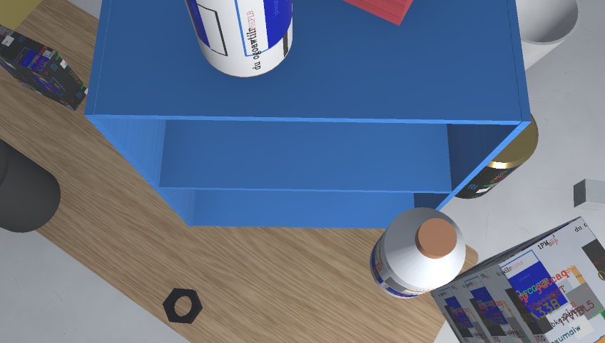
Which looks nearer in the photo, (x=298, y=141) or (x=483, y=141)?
(x=483, y=141)

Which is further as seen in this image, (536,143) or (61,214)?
(61,214)

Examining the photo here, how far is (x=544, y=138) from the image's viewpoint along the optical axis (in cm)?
58.9

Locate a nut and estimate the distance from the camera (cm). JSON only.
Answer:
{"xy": [173, 300], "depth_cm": 51.7}

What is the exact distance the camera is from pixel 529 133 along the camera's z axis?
18.56 inches

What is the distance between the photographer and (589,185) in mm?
545

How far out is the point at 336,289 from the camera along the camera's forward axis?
535mm

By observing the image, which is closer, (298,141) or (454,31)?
(454,31)

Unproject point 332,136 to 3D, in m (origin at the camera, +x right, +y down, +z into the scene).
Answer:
(0.025, -0.029, 0.432)

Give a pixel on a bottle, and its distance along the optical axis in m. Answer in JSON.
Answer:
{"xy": [417, 253], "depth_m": 0.421}

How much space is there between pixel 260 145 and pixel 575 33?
440 mm

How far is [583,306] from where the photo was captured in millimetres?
338

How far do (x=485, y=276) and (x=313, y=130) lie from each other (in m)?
0.174

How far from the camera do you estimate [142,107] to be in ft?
0.943

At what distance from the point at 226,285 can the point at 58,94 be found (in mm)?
270

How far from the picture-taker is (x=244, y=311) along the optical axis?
0.527 m

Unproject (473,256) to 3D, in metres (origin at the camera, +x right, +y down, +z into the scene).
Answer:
(0.178, 0.089, 0.545)

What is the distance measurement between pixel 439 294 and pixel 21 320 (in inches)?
16.34

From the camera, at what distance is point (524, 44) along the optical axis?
20.68 inches
